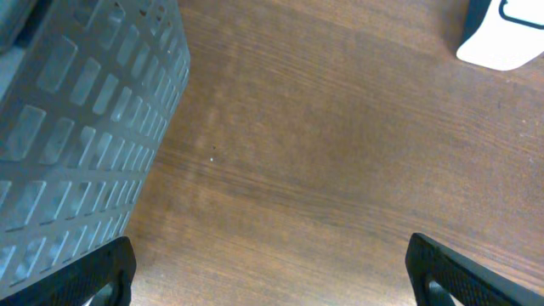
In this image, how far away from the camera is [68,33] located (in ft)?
0.413

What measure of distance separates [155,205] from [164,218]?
21mm

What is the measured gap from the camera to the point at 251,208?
1.176 feet

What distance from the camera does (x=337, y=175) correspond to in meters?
0.371

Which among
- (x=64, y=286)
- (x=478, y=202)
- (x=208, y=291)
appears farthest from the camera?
(x=478, y=202)

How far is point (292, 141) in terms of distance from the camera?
1.227 ft

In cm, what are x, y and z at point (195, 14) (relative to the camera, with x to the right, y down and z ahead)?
(-11.1, -19.9, 39.3)

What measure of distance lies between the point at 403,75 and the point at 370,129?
0.097 metres

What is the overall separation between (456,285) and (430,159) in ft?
1.166

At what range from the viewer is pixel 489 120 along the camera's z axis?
394 millimetres

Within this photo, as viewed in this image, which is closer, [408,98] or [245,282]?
[245,282]

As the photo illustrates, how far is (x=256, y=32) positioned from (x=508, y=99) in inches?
15.00

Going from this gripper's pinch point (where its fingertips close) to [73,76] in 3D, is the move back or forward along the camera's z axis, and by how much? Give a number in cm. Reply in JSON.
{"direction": "forward", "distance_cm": 4.5}

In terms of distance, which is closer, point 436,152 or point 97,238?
point 97,238

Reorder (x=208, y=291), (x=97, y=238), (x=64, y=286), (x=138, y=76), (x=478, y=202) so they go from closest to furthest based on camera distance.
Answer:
(x=64, y=286) < (x=138, y=76) < (x=97, y=238) < (x=208, y=291) < (x=478, y=202)

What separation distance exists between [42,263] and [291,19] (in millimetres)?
390

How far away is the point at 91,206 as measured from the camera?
0.219m

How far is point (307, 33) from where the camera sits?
15.66 inches

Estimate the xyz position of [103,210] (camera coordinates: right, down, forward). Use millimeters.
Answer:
(-153, 51, 246)

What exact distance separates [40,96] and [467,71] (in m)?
0.491

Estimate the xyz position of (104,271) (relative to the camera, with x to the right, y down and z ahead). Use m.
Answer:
(-0.048, 0.034, 0.078)

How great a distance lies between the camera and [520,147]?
0.390 metres

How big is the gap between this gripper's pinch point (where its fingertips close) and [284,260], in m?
0.277

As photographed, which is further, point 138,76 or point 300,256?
point 300,256

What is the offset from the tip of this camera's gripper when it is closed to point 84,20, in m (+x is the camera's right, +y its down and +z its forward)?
(-0.091, -0.099, 0.038)

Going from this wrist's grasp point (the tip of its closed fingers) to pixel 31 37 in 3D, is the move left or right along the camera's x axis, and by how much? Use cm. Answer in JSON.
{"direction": "left", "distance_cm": 9.5}

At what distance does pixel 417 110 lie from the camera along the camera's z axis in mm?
390
